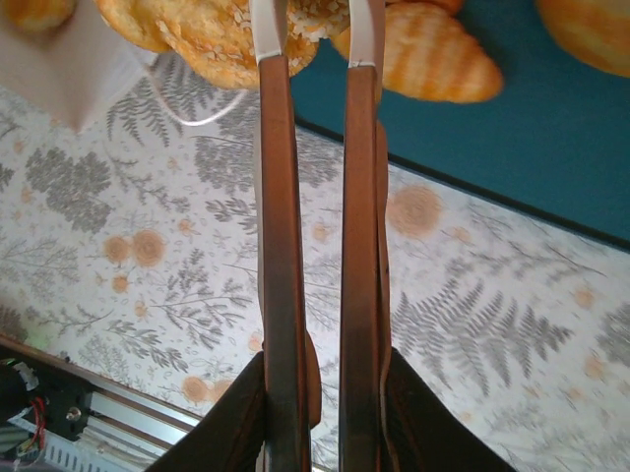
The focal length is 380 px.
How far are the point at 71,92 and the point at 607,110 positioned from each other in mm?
511

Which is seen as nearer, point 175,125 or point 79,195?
point 175,125

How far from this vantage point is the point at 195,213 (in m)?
0.394

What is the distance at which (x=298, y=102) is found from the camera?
0.355 metres

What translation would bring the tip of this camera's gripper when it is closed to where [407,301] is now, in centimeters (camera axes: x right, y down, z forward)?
(7.9, 2.3, 24.7)

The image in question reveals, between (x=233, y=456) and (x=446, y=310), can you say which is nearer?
(x=233, y=456)

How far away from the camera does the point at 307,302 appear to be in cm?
36.7

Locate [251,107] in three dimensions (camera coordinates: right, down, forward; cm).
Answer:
(-6.3, -12.8, 37.1)

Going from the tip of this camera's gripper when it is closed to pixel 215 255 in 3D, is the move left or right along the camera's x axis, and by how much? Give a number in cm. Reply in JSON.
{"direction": "left", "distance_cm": 10.5}

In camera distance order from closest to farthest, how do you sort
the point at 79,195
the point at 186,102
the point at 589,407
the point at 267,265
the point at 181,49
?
1. the point at 267,265
2. the point at 181,49
3. the point at 589,407
4. the point at 186,102
5. the point at 79,195

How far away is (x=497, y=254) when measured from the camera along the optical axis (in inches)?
12.66

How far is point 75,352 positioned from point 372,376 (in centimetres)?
48.5

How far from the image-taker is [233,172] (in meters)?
0.380

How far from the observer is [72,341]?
44.5cm

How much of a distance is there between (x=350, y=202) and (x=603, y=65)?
304 millimetres

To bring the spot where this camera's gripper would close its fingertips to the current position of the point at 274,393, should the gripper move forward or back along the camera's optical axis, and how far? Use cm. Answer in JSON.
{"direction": "back", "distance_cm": 2.3}

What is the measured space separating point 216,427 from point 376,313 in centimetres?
3.5

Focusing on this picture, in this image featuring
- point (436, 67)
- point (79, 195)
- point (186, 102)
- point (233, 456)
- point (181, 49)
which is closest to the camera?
point (233, 456)

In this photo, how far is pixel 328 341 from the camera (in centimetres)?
36.4

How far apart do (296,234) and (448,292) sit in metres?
0.284

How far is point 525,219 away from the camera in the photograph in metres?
0.315

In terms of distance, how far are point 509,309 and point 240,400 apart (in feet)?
1.018

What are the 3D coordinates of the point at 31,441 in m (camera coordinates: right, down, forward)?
(-0.341, 0.241, 0.454)

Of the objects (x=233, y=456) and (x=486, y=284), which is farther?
(x=486, y=284)

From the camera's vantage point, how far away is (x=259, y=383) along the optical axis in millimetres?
74

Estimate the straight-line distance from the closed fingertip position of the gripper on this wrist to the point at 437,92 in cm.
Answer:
26.4

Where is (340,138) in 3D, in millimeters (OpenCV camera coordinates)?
(21, -92, 346)
